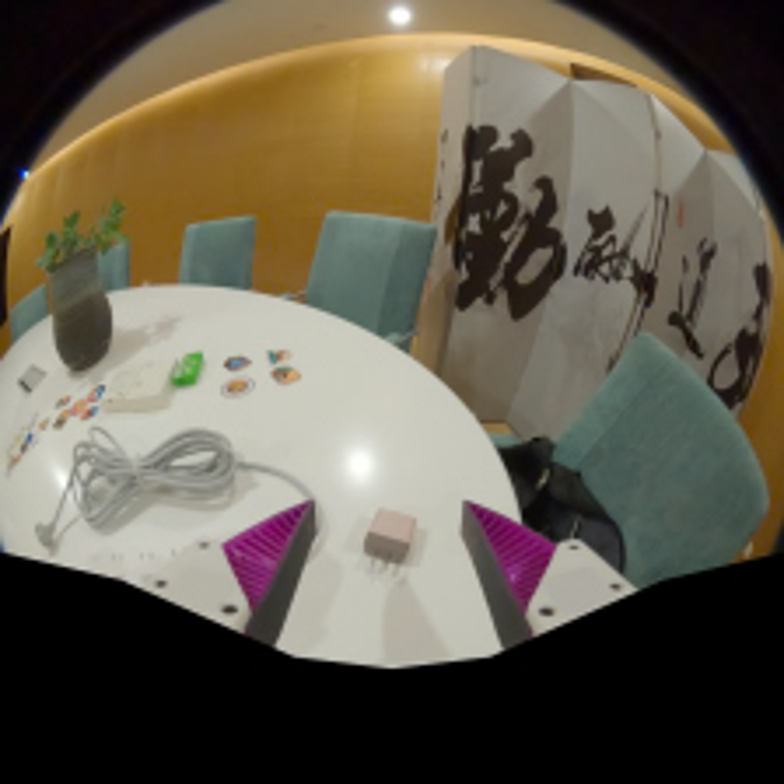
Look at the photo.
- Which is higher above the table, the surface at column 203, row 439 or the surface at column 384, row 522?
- The surface at column 203, row 439.
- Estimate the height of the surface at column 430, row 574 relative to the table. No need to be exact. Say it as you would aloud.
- Zero millimetres.
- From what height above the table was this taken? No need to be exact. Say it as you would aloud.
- Two hundred eighty-four millimetres.
